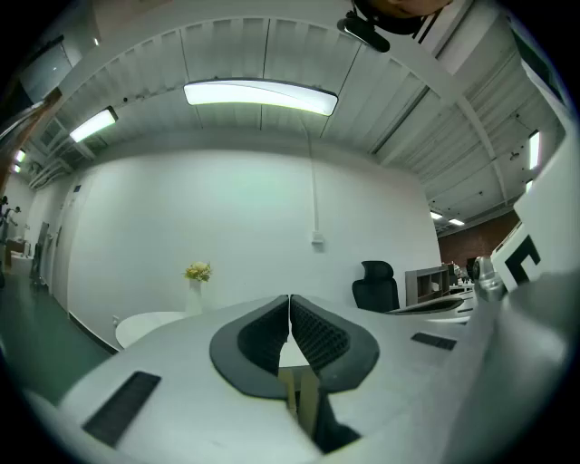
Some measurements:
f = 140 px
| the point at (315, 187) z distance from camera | 1.20 m |
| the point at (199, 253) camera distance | 0.89 m |
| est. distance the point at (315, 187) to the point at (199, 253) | 1.10 m |
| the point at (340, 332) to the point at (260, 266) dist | 0.93 m |
